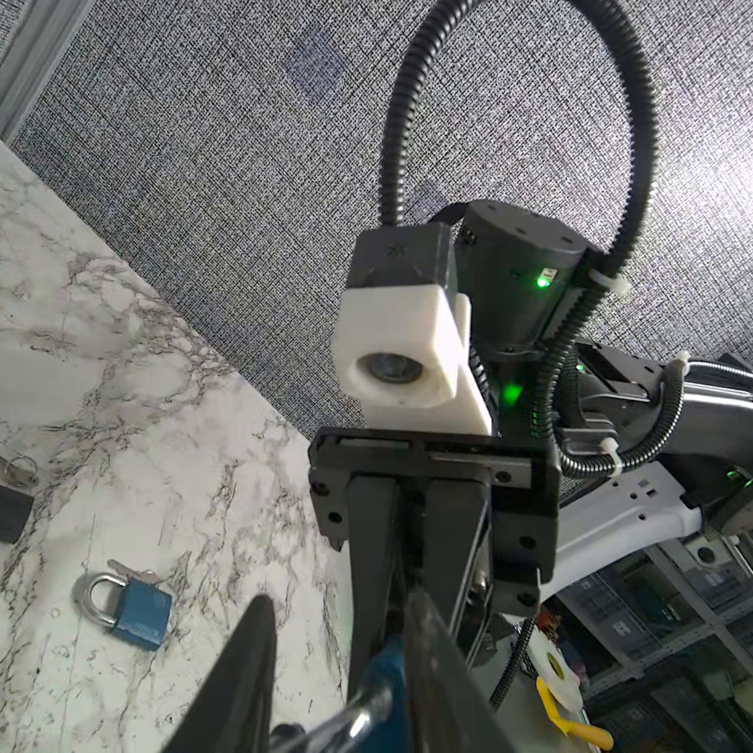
From the camera's view, which way should the gripper move to reach the black padlock at (x=2, y=508): right or left? left
Which side of the silver key at (x=150, y=578), left or right in the camera view, faces away from the black padlock at (x=2, y=508)? right
